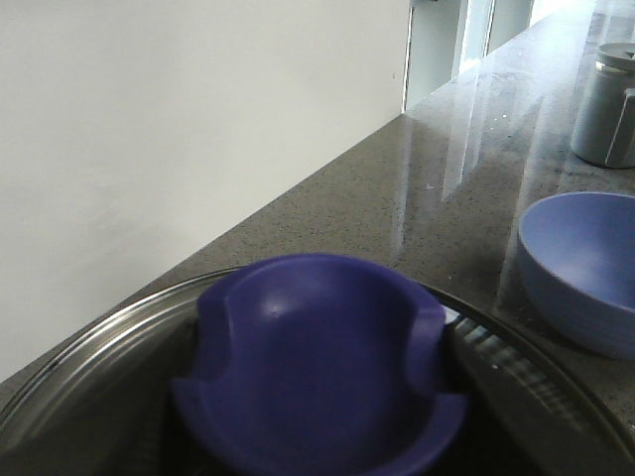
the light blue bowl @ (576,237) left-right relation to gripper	right
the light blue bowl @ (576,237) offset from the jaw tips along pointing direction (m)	0.259
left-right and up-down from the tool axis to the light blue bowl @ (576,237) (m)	0.208 to the right, 0.079 down
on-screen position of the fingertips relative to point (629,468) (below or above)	above
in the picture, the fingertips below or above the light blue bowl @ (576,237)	below
